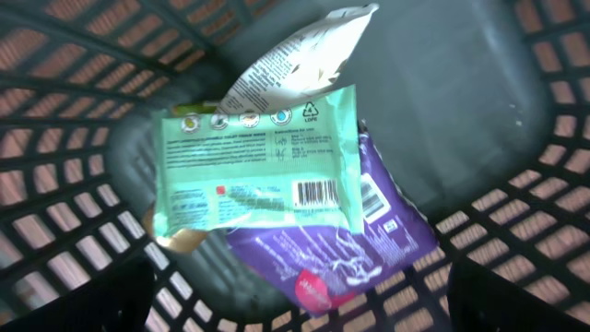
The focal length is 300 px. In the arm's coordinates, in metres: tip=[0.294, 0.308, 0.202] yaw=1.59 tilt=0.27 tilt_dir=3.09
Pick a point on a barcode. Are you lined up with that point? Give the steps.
Barcode: at (314, 193)
Where the gripper would land: (292, 198)
Error right in the image ≈ 0.013 m
Error up in the image ≈ 0.004 m
Image right, in the arm's axes = (cos(yaw), sin(yaw)) = (cos(1.59), sin(1.59)) = (-0.019, 1.000)
Image up, in the arm's axes = (-sin(yaw), cos(yaw)) = (-1.000, -0.019)
Move = error right × image right + error up × image up = 0.013 × (-0.019, 1.000) + 0.004 × (-1.000, -0.019) = (-0.004, 0.013) m
Target = tip + move = (0.294, 0.308) + (-0.004, 0.013) = (0.290, 0.321) m
Length of the move = √((-0.004)² + 0.013²) = 0.014 m
Lined up (within 0.02 m)? 0.014 < 0.02, so yes
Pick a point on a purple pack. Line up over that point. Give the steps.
Purple pack: at (324, 264)
Where the gripper would land: (292, 198)
Error right in the image ≈ 0.024 m
Error up in the image ≈ -0.058 m
Image right, in the arm's axes = (cos(yaw), sin(yaw)) = (cos(1.59), sin(1.59)) = (-0.019, 1.000)
Image up, in the arm's axes = (-sin(yaw), cos(yaw)) = (-1.000, -0.019)
Move = error right × image right + error up × image up = 0.024 × (-0.019, 1.000) + (-0.058) × (-1.000, -0.019) = (0.058, 0.025) m
Target = tip + move = (0.294, 0.308) + (0.058, 0.025) = (0.352, 0.333) m
Length of the move = √(0.058² + 0.025²) = 0.063 m
Lined up before moving (within 0.02 m)? 0.063 ≥ 0.02, so no
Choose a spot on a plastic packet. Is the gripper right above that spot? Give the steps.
Plastic packet: at (256, 170)
Where the gripper would land: (292, 198)
Error right in the image ≈ -0.022 m
Error up in the image ≈ 0.016 m
Image right, in the arm's axes = (cos(yaw), sin(yaw)) = (cos(1.59), sin(1.59)) = (-0.019, 1.000)
Image up, in the arm's axes = (-sin(yaw), cos(yaw)) = (-1.000, -0.019)
Move = error right × image right + error up × image up = -0.022 × (-0.019, 1.000) + 0.016 × (-1.000, -0.019) = (-0.016, -0.022) m
Target = tip + move = (0.294, 0.308) + (-0.016, -0.022) = (0.278, 0.286) m
Length of the move = √((-0.016)² + (-0.022)²) = 0.027 m
Lined up (within 0.02 m)? 0.027 ≥ 0.02, so no
